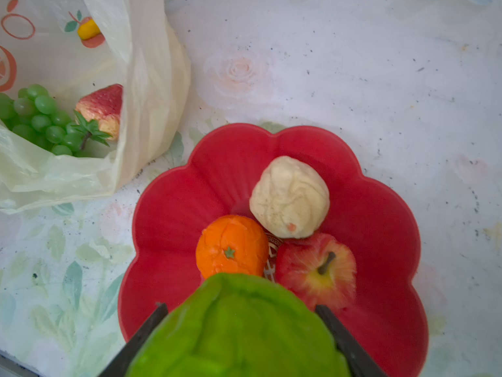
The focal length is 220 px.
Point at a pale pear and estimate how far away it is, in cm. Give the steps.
Location: (288, 197)
Edges: (269, 231), (312, 167)
Size in pixels = √((312 − 269)² + (231 − 167)²) = 77 px
True size ≈ 6.1 cm
Depth = focal length × true size ÷ size in pixels = 220 × 6.1 ÷ 77 = 17.4 cm
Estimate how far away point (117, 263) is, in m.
0.24
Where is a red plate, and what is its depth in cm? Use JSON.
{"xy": [171, 205], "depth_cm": 22.0}
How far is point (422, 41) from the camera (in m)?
0.28
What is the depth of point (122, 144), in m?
0.16
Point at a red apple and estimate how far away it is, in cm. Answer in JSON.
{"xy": [317, 266], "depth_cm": 16.7}
